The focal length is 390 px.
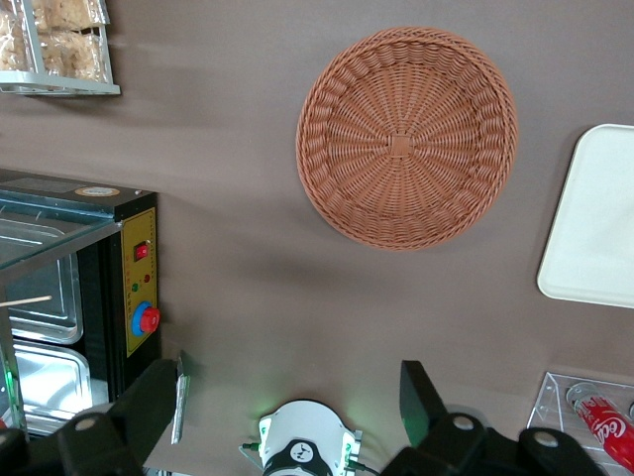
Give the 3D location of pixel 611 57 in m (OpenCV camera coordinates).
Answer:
(0.384, -0.245, 0.505)

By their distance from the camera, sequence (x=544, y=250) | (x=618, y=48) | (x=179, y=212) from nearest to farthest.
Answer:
1. (x=618, y=48)
2. (x=544, y=250)
3. (x=179, y=212)

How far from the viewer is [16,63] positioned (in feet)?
1.53

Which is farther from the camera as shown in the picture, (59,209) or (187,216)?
(187,216)

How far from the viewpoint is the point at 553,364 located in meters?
0.65

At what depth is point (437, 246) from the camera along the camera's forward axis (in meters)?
0.61

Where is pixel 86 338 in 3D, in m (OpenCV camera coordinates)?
(-0.362, 0.148, 0.593)

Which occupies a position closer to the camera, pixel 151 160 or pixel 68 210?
pixel 68 210

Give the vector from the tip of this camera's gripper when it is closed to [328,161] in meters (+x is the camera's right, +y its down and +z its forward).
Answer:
(0.025, -0.175, 0.414)

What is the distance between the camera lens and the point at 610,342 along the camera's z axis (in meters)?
0.63

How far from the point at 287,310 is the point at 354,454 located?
0.32m

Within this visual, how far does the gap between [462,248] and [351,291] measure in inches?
7.57

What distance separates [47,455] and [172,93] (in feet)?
1.92

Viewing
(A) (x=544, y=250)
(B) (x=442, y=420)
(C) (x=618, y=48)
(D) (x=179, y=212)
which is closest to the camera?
(B) (x=442, y=420)

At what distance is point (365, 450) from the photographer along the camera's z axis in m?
0.75

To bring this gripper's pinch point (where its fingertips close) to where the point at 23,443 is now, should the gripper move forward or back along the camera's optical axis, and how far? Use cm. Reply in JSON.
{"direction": "back", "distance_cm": 6.1}

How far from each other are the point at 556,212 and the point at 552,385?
0.31 metres

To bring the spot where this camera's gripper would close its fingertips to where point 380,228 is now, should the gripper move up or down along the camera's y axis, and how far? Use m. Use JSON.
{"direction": "up", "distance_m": 0.075}

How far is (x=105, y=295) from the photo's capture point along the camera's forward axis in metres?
0.56

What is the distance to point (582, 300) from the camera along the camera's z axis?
1.991 feet

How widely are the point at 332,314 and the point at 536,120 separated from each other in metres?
0.43

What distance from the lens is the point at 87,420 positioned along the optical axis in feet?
0.35

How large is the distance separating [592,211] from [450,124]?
0.831 ft

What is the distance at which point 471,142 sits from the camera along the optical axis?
54.3 centimetres

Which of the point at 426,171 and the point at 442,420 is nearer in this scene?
the point at 442,420

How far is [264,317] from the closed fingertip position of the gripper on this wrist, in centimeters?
53.8

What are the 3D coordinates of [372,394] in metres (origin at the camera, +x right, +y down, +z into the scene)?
(0.099, 0.279, 0.710)
